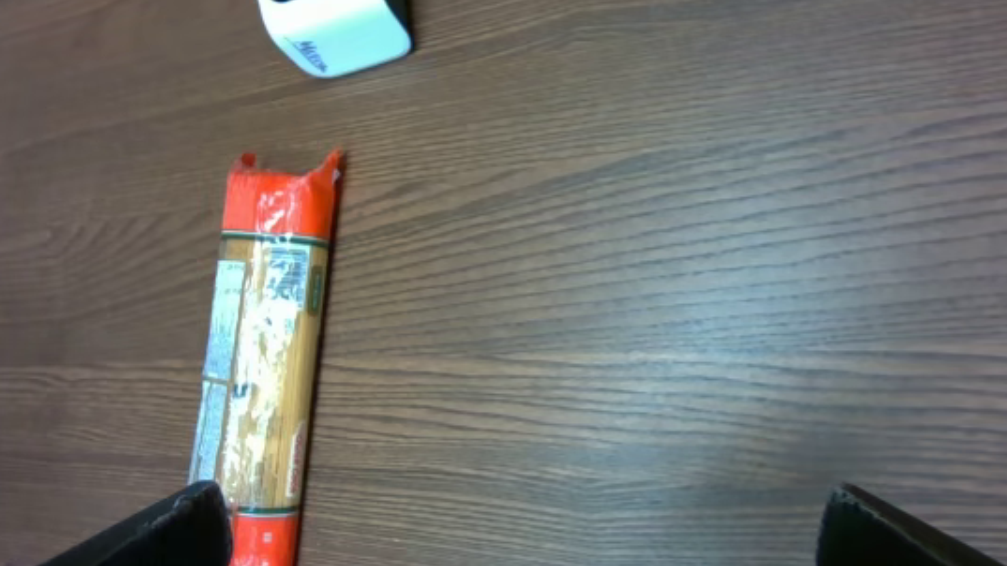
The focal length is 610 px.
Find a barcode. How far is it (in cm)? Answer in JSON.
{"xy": [287, 257], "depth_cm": 40.6}
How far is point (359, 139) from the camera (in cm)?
44.1
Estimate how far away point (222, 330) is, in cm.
41.2
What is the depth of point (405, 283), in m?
0.412
